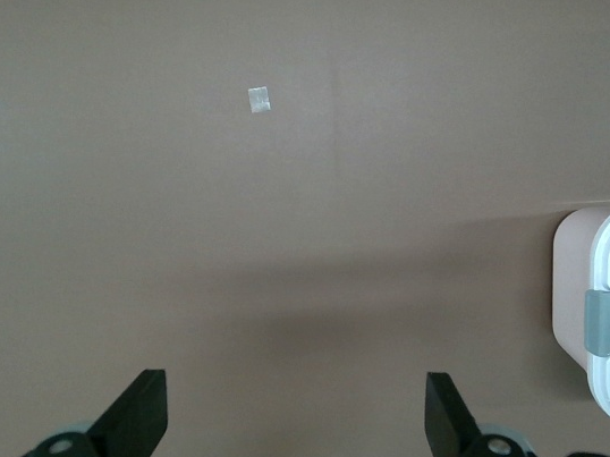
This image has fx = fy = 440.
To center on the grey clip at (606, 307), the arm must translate right.
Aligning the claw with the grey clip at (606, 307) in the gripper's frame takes 11.1 in right and 1.9 in down.
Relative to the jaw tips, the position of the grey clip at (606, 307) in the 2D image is higher.
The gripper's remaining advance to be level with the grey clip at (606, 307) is 10.0 in.
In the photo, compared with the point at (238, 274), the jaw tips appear lower.
